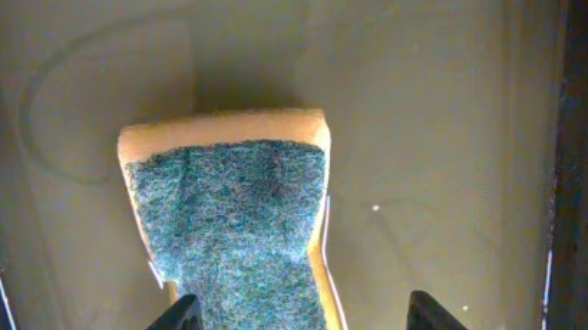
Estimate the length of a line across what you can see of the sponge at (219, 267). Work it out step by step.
Actual span ≈ 4.6 cm
Edges: (154, 273), (326, 258)
Apparent span = sqrt((326 - 154)^2 + (273 - 258)^2) = 173 px
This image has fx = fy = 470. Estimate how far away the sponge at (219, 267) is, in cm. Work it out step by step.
Distance from the camera = focal length * actual span / apparent span = 470 * 4.6 / 173 = 12.5 cm
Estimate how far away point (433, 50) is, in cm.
13.4
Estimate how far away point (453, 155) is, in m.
0.14
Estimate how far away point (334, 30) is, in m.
0.13
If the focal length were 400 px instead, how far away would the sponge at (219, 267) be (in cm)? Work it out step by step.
Distance from the camera = focal length * actual span / apparent span = 400 * 4.6 / 173 = 10.6 cm
